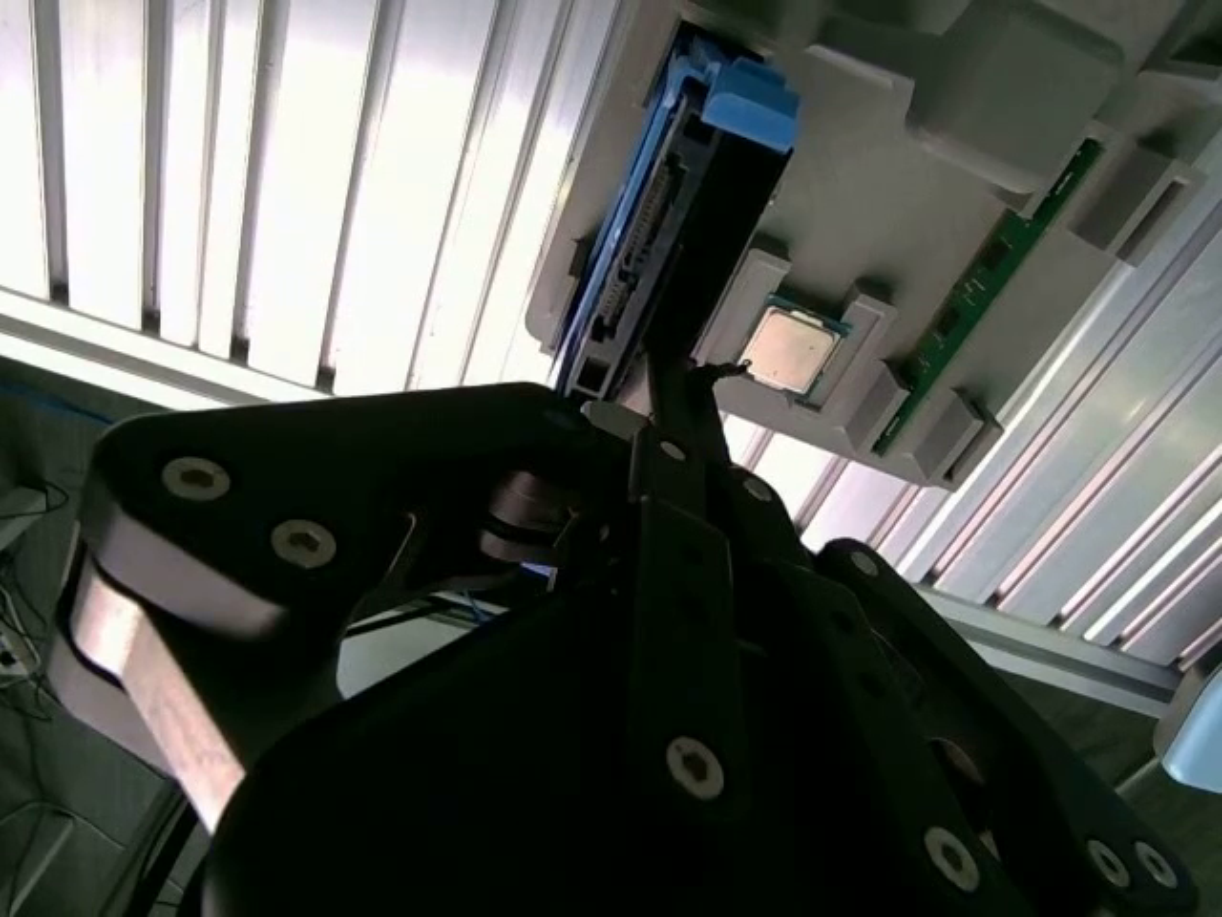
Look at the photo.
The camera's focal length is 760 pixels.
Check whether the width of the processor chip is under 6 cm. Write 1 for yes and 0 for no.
1

